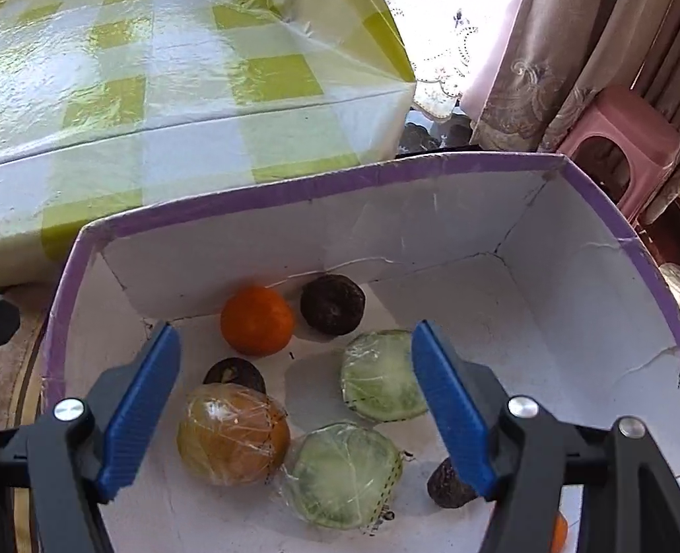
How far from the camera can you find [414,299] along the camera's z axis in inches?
11.94

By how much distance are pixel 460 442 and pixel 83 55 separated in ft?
1.138

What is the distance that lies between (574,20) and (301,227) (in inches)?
36.22

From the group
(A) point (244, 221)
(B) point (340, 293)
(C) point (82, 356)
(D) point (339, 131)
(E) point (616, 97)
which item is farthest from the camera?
(E) point (616, 97)

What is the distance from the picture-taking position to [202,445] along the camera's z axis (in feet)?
0.621

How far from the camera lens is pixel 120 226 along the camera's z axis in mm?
166

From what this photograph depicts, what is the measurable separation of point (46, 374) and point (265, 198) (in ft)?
0.421

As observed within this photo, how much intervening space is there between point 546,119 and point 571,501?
1.028 meters

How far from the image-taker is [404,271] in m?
0.309

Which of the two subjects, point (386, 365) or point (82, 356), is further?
point (386, 365)

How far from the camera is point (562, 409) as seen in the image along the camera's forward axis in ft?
0.881

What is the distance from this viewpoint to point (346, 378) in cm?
23.6

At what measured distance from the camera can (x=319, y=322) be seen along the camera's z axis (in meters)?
0.266

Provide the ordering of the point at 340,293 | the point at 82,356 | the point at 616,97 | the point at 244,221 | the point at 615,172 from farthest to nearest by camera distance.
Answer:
1. the point at 615,172
2. the point at 616,97
3. the point at 340,293
4. the point at 244,221
5. the point at 82,356

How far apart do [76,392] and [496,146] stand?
47.74 inches

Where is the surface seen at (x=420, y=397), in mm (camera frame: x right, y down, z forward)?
(49, 72, 232)

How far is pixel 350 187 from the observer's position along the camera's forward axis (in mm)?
210

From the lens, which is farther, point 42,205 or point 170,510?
point 170,510

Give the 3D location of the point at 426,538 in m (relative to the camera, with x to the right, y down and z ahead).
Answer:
(0.058, 0.167, 0.216)

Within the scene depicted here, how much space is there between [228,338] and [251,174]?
10.3 cm

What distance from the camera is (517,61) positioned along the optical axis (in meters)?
0.869

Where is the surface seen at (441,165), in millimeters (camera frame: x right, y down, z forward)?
(59, -62, 222)
